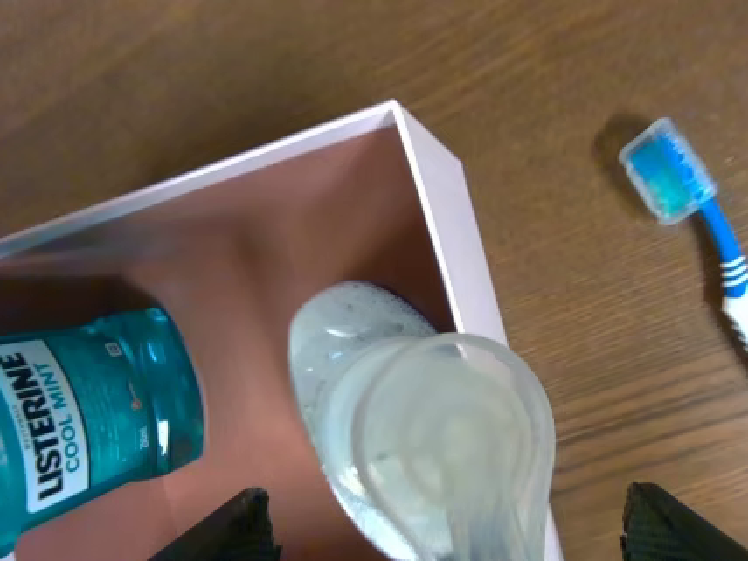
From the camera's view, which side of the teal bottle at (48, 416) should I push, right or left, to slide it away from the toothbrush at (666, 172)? Right
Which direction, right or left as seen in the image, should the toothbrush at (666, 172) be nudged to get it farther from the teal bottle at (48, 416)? Right
